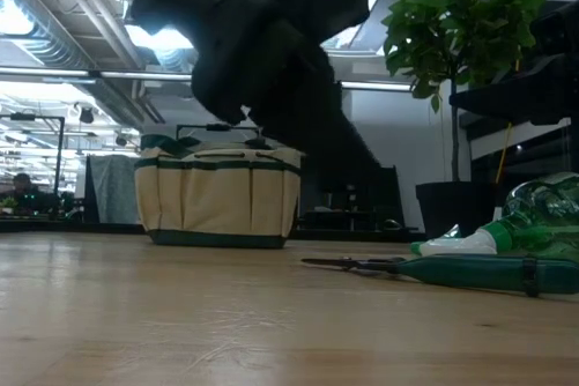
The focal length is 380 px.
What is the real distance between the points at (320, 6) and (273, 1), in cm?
3.3
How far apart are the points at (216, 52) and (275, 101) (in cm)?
6.9
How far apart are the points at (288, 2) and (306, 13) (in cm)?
1.4
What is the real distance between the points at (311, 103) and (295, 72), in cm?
2.7
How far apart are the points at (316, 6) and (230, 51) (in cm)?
8.5
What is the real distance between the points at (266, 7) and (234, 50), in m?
0.079
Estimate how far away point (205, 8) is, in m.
0.260
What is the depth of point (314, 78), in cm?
22.1
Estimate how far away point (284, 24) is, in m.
0.180
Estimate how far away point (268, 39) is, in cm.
18.2
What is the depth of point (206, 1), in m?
0.260
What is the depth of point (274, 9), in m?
0.184
